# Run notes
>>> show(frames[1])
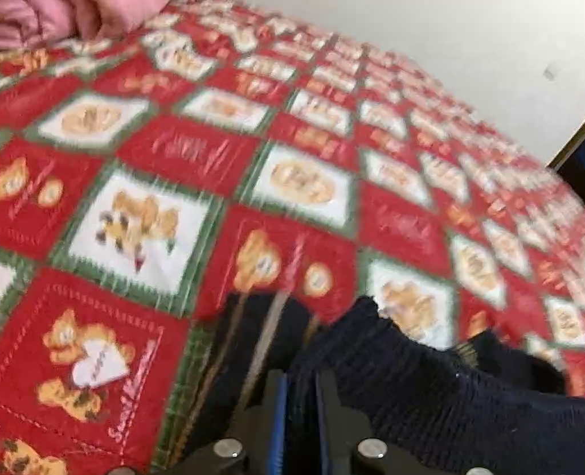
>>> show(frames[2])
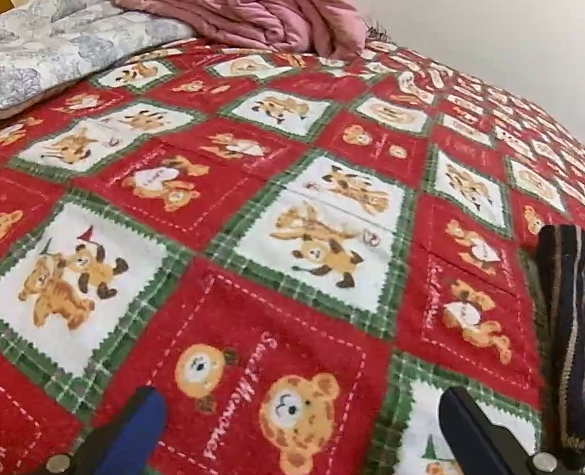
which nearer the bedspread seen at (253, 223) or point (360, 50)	The bedspread seen at (253, 223).
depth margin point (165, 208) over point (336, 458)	77 mm.
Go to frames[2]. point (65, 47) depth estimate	305 mm.
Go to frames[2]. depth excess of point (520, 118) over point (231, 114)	409 mm.
